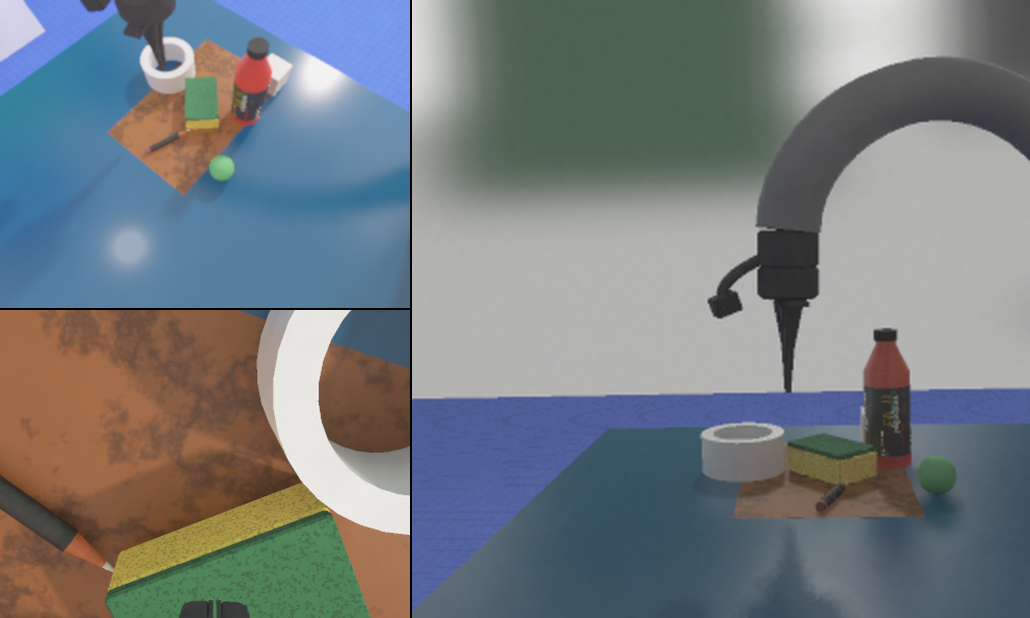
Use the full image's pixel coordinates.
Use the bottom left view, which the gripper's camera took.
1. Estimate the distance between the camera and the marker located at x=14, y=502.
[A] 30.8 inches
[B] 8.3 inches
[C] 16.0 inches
[B] 8.3 inches
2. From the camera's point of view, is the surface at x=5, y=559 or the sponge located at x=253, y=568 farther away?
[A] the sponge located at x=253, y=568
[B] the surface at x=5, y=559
[B] the surface at x=5, y=559
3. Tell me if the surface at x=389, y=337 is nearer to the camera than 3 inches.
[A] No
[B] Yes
[A] No
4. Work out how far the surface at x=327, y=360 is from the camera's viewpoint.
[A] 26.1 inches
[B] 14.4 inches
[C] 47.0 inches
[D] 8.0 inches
[D] 8.0 inches
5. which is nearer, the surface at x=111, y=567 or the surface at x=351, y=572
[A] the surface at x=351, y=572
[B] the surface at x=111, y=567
[A] the surface at x=351, y=572
